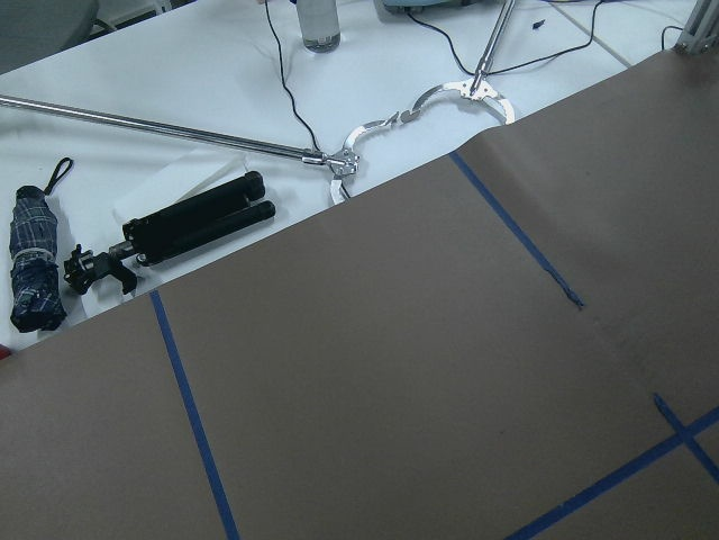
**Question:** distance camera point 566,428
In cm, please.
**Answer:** ~48.6 cm

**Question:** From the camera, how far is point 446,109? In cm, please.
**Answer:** ~83.4 cm

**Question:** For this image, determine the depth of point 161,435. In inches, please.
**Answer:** ~20.3 in

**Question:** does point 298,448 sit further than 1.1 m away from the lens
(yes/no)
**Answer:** no

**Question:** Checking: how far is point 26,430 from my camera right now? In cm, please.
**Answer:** ~53.0 cm

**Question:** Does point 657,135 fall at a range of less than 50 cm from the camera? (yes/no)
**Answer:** no

